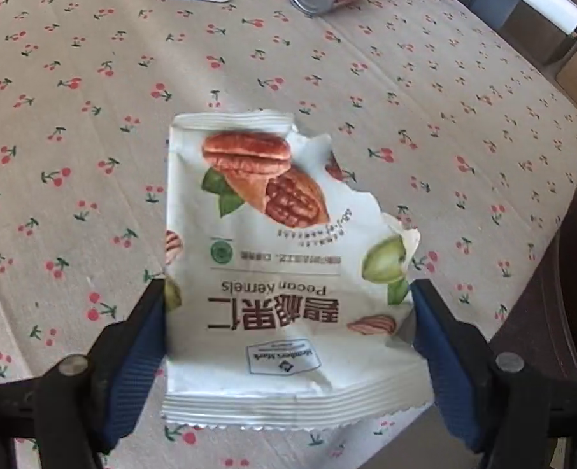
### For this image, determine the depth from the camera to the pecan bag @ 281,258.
Approximately 11.1 cm.

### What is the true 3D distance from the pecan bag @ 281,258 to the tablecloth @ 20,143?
Approximately 18.9 cm.

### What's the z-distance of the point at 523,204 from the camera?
Approximately 25.1 cm.

